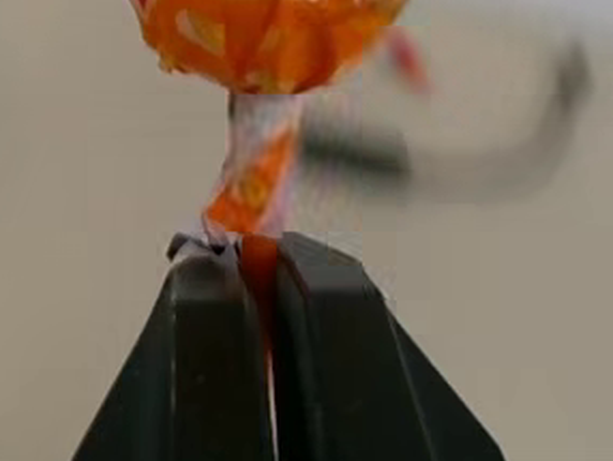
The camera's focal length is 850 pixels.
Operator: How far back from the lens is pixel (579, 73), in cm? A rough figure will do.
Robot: 55 cm or so.
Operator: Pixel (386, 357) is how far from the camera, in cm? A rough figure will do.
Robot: 7 cm from the camera.
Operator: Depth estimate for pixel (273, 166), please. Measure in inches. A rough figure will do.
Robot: I'd estimate 4 in.
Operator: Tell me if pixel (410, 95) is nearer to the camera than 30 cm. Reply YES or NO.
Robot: NO
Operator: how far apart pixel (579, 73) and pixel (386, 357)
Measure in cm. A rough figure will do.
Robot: Around 52 cm.
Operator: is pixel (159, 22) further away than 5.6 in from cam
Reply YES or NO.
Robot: NO
